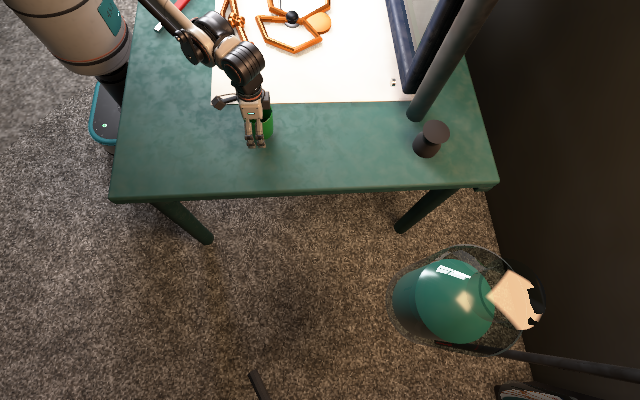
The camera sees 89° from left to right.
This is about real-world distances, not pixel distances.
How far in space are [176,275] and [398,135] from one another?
1.238 metres

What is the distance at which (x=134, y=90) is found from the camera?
1.015 m

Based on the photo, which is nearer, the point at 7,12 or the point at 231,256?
the point at 231,256

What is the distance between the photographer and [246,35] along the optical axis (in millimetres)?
1113

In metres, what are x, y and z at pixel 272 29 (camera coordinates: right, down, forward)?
(-0.165, -0.593, 1.130)

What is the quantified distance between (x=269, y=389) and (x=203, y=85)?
1.283 metres

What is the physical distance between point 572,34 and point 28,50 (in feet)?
9.300

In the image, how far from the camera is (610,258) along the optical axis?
1128 millimetres

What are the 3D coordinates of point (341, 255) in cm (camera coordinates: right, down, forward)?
(11.0, 28.5, 166.8)

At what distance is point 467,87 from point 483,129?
0.166 metres

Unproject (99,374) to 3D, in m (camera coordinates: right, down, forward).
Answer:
(-0.964, 0.763, 1.419)

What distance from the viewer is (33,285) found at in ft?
4.997

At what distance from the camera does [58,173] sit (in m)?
1.716

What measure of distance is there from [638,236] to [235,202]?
1.622 meters

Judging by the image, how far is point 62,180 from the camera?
1.705 meters

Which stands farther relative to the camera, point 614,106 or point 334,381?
point 334,381

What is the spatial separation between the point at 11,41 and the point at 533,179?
3.021 m

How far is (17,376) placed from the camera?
1.397 m

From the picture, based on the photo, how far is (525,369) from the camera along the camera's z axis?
1.542 m

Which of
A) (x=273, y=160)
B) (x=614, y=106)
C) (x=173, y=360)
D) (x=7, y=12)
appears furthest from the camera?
(x=7, y=12)

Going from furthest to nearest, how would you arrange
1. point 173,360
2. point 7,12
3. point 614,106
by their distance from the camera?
point 7,12 > point 173,360 > point 614,106

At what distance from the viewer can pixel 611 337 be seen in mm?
1137

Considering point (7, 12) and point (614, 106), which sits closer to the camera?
point (614, 106)
